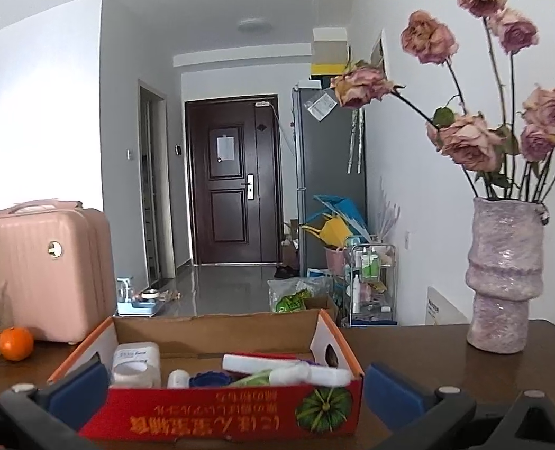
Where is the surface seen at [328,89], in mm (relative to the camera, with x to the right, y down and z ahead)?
(434, -1130, 3121)

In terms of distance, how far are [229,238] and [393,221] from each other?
10.334ft

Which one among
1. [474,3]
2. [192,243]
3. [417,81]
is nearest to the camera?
[474,3]

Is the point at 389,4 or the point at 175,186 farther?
the point at 175,186

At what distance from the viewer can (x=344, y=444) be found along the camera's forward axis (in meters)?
0.360

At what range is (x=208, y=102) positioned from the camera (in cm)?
494.3

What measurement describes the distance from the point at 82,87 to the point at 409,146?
2439mm

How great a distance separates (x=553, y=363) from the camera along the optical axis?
489 millimetres

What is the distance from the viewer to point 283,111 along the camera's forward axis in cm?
485.2

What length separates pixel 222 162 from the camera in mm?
5009

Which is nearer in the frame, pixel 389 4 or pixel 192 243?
pixel 389 4

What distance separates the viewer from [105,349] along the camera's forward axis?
51.6 centimetres

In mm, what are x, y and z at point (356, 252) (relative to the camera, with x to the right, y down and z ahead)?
(431, 146, 2120)

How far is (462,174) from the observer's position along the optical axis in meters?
1.250

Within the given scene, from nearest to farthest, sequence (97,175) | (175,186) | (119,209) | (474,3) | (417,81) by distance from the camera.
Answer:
1. (474,3)
2. (417,81)
3. (97,175)
4. (119,209)
5. (175,186)

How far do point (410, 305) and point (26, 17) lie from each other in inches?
149.37

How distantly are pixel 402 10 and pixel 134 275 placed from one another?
3.003 meters

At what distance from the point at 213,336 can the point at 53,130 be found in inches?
114.98

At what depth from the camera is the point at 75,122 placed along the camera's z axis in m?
2.748

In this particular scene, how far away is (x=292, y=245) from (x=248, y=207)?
93.2cm

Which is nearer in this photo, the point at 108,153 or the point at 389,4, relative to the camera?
the point at 389,4

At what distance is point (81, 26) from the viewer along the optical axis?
8.735 feet

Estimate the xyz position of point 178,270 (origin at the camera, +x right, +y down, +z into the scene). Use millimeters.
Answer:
(-1251, 565, 4856)
